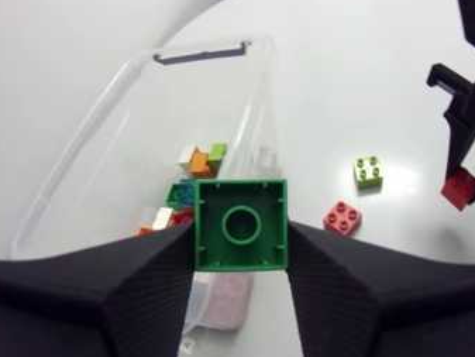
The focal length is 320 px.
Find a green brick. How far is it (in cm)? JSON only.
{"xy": [240, 205], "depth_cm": 10.6}
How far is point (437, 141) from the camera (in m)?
0.366
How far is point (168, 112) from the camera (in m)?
0.420
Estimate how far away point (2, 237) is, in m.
0.433
